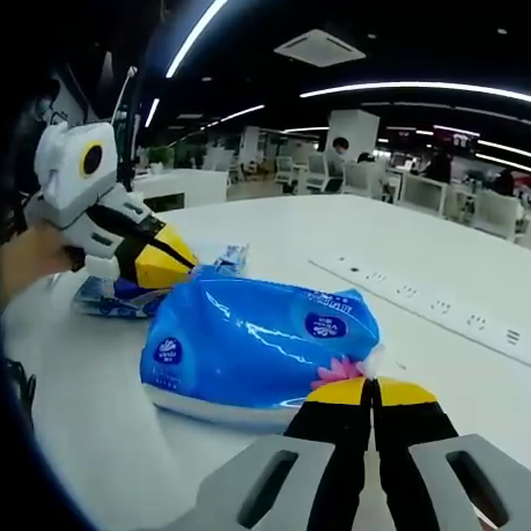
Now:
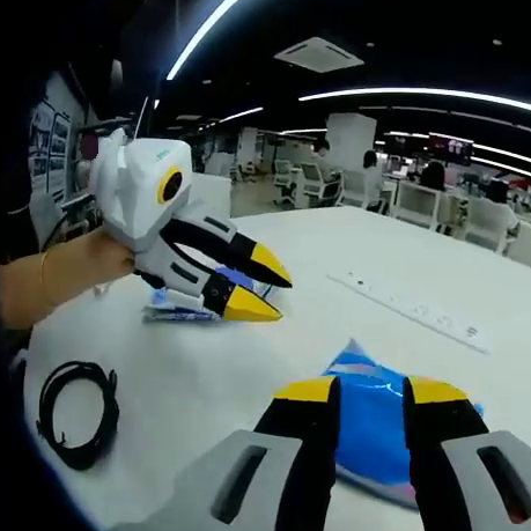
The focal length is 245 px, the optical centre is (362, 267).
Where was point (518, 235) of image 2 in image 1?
[527, 230]
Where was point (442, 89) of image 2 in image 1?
[445, 83]
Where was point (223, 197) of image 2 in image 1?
[219, 192]
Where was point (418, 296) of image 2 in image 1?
[431, 288]
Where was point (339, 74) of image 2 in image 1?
[341, 69]
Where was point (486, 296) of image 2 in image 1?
[514, 289]
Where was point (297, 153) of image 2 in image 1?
[300, 152]
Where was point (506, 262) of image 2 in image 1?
[525, 252]
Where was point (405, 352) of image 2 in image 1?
[416, 372]
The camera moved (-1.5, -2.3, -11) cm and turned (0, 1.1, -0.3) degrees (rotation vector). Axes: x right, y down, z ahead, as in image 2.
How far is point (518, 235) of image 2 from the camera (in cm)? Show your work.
In image 1: (527, 230)
Lens distortion: too large to triangulate
Depth by eye ~ 236.1 cm
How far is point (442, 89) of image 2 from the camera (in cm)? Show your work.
In image 1: (445, 83)
Lens distortion: too large to triangulate
Depth by eye ~ 301.9 cm
